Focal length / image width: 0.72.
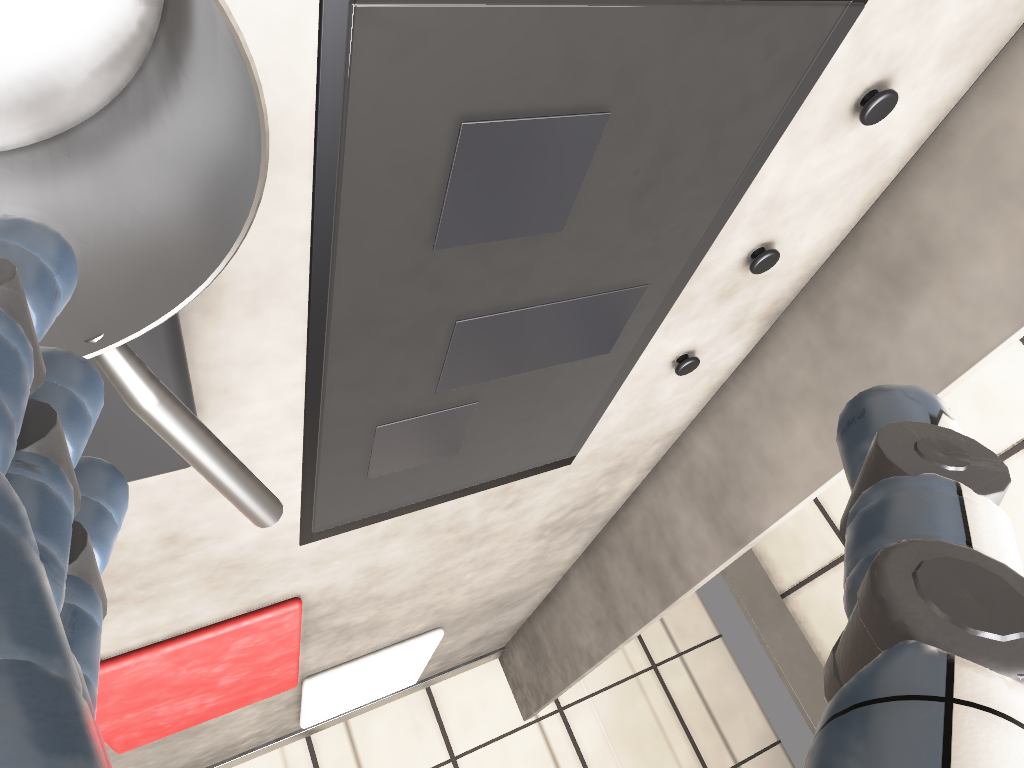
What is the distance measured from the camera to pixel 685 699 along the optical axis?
2935 millimetres

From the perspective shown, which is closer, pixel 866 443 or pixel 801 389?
pixel 866 443

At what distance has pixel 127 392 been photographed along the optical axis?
1.163ft

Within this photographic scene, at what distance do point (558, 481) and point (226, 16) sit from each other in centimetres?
101.3

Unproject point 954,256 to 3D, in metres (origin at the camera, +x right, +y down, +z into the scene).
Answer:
(0.463, -0.133, 0.775)

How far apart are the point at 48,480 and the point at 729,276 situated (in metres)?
0.822

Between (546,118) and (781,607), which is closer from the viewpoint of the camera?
(546,118)

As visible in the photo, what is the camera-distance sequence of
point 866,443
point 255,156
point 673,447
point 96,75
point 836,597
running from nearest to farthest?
point 866,443
point 255,156
point 96,75
point 673,447
point 836,597

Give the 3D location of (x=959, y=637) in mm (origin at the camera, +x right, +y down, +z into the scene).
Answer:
(49, 28, 82)

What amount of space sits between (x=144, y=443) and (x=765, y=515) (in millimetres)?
871

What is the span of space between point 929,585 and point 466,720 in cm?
287.6

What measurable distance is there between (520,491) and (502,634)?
1.082 metres

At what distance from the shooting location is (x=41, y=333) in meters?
0.105

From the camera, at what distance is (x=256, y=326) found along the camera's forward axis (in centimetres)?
58.2

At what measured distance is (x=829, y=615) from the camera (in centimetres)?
253.2

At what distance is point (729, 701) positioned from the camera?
2.974 m

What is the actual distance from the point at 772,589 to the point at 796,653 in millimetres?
226

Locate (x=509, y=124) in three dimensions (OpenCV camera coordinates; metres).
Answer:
(-0.002, -0.177, 0.506)

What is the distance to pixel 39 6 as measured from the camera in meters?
0.334

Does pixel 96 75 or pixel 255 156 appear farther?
pixel 96 75

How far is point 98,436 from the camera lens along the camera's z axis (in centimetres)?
54.0

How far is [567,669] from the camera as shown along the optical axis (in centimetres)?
188.5

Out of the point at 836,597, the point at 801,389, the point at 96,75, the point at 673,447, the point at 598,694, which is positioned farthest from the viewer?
the point at 598,694
